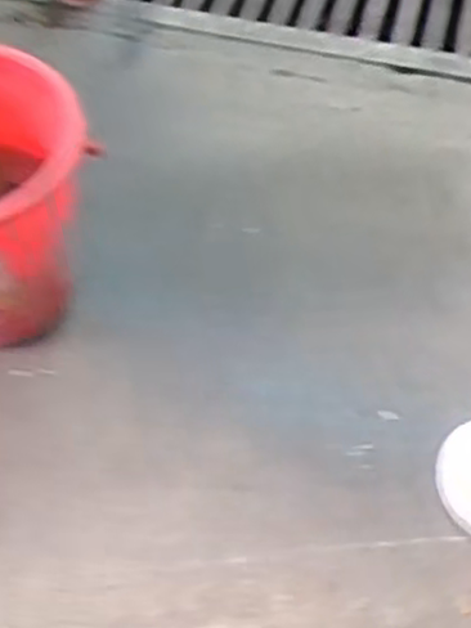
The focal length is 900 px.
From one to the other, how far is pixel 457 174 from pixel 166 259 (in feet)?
1.263

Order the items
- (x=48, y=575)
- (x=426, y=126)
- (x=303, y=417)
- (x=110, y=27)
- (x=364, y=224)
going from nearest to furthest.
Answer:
(x=48, y=575) < (x=303, y=417) < (x=364, y=224) < (x=426, y=126) < (x=110, y=27)

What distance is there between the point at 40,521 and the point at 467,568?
0.404m

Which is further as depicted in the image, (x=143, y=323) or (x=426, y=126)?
(x=426, y=126)

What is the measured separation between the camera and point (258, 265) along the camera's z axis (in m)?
1.046

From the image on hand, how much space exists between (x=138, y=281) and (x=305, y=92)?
40.5 centimetres

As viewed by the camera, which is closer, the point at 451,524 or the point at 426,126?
the point at 451,524

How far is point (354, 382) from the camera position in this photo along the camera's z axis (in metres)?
0.957

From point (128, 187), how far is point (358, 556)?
1.647 ft

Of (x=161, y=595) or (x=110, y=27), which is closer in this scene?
(x=161, y=595)

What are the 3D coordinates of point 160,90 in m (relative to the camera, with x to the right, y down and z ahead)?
(-0.100, -0.290, 1.198)

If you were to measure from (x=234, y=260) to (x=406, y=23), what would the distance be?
635 mm

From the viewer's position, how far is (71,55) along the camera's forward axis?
4.131ft

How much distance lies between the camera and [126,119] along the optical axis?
3.724 ft

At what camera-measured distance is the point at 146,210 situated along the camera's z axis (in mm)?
1057

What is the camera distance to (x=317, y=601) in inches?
31.91

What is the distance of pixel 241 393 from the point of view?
937 mm

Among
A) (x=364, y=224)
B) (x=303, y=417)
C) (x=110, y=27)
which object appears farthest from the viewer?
(x=110, y=27)

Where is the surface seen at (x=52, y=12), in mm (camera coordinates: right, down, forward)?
(-269, -439, 1341)

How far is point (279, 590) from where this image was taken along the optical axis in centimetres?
81.3

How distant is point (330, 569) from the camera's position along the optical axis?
827mm

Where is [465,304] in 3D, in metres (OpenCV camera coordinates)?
(0.257, -0.009, 1.032)

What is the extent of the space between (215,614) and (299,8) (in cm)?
107.5
